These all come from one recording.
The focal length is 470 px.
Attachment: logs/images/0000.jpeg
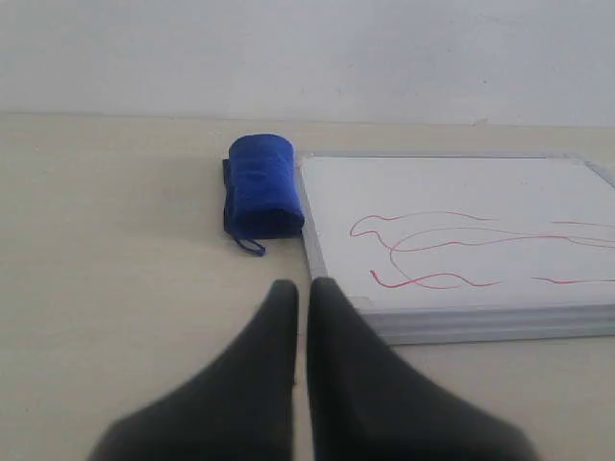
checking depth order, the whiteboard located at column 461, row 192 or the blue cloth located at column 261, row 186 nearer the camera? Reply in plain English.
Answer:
Closer: the blue cloth
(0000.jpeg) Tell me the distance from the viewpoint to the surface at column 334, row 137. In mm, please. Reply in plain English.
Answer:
The camera is 644 mm from the surface at column 334, row 137.
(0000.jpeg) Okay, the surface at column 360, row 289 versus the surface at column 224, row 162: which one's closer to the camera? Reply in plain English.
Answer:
Closer: the surface at column 360, row 289
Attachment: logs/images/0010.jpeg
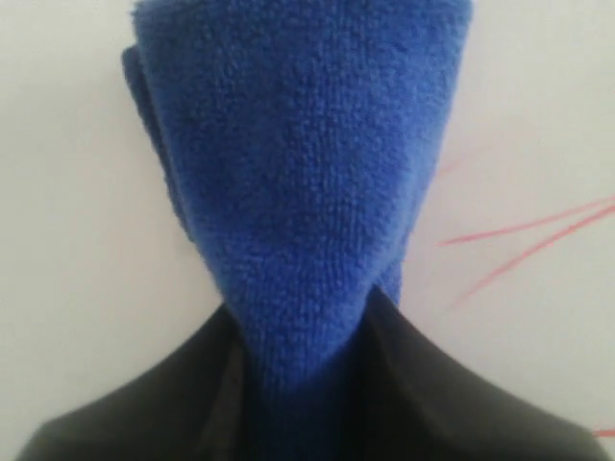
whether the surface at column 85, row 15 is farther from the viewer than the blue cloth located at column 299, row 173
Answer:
yes
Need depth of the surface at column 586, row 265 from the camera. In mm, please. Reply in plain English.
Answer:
Its depth is about 131 mm.
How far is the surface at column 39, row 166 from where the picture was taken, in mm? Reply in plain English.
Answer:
141 mm from the camera.
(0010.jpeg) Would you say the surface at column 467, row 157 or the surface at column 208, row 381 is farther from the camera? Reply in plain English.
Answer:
The surface at column 467, row 157 is more distant.
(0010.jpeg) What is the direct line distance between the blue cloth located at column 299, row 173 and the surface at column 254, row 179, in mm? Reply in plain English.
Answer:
Close to 9 mm.
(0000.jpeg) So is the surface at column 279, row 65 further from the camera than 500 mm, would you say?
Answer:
yes
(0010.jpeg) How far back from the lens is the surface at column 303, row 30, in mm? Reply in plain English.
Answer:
It's 84 mm away.
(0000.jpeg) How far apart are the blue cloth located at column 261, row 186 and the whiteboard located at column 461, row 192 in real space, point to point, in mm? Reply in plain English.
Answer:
Best guess: 237 mm.
